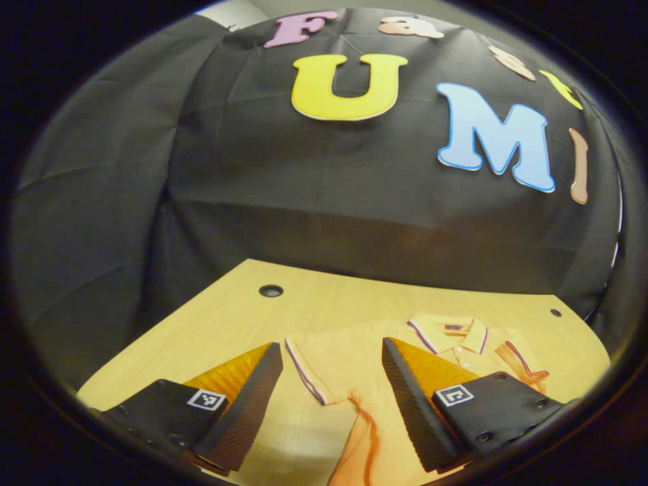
1. Determine whether the table near (x=215, y=331) is positioned at a distance of less than 10 centimetres from the camera. Answer yes or no.
No
2. Depth estimate for the shirt near (x=343, y=378), please. (Unit: centimeters) No need to be exact. Say it as you would aloud.
Twenty-five centimetres
3. How far are the shirt near (x=343, y=378) and the table near (x=215, y=331) from each other? (Unit: centimeters) No need to be exact. Say it as you would aloud.
Twenty-three centimetres
4. what depth is pixel (x=266, y=194) at
(Unit: centimeters) No need to be exact. Say it as you would aloud.
Fifty-nine centimetres
5. Say the depth of pixel (x=300, y=256). (Unit: centimeters) No need to be exact. Say it as you would aloud.
Sixty-one centimetres
6. What's the range from the camera to pixel (x=412, y=229)? (Unit: centimeters) No need to be exact. Say it as you would aloud.
Fifty-three centimetres
7. How far into the scene is pixel (x=311, y=268), counting from the camera? (Unit: centimeters) No need to be exact. Say it as you would aloud.
Sixty-one centimetres
8. how far between pixel (x=311, y=268) and pixel (x=412, y=229)
(Unit: centimeters) No need to be exact. Say it as you would aloud.
Thirty-one centimetres
